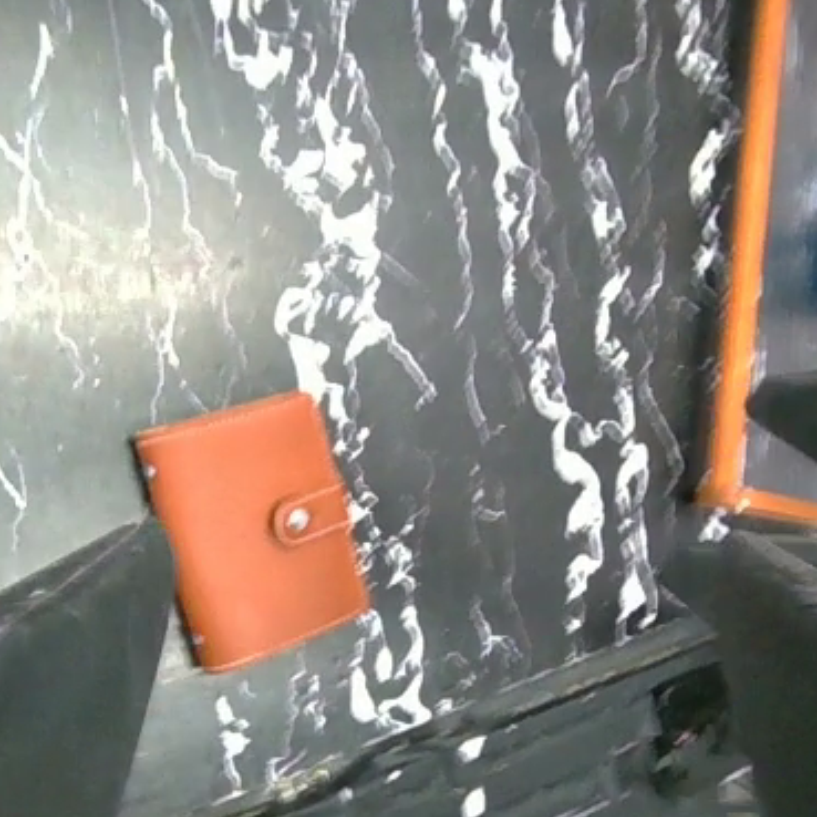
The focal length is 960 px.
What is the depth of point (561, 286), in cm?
51.9
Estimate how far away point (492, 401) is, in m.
0.493
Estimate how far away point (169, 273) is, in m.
0.400
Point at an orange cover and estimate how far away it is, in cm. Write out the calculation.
Location: (249, 494)
Edge pixels: (225, 411), (290, 648)
Span in the image = sqrt((290 - 225)^2 + (648 - 411)^2) = 246 px
True span ≈ 10.5 cm
Depth = focal length * true span / span in the image = 960 * 10.5 / 246 = 41.0 cm
